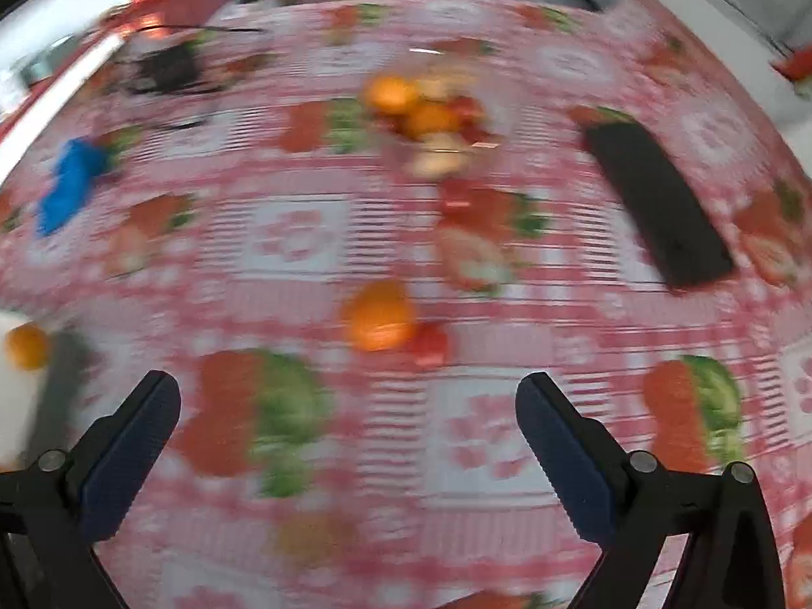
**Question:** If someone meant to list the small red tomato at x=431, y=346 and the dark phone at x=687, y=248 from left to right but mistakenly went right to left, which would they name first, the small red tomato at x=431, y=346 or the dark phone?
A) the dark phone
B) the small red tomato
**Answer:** A

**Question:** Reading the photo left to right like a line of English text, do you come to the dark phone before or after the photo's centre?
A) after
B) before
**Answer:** A

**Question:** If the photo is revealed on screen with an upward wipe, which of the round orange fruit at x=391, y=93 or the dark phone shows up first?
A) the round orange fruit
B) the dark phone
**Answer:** B

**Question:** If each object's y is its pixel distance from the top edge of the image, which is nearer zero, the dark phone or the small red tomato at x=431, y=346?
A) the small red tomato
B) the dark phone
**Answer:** B

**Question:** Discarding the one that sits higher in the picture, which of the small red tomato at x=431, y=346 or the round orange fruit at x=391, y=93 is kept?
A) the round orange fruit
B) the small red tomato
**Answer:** B

